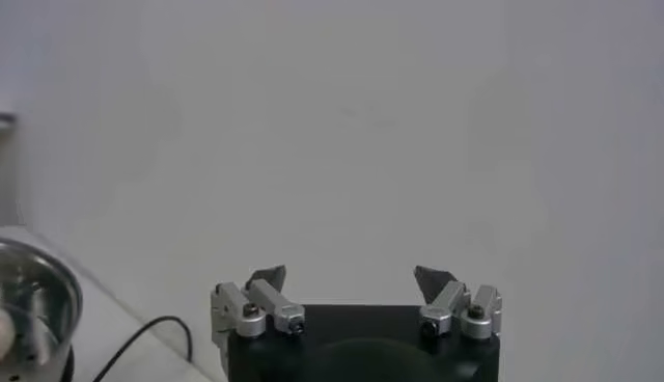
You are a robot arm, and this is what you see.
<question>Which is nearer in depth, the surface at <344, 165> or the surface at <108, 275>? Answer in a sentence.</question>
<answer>The surface at <344, 165> is in front.</answer>
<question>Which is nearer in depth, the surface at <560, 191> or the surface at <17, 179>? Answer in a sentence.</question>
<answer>The surface at <560, 191> is in front.</answer>
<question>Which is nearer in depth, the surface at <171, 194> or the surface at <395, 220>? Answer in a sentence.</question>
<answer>The surface at <395, 220> is in front.</answer>
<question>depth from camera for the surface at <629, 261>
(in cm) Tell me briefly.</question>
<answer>Close to 30.4 centimetres.</answer>
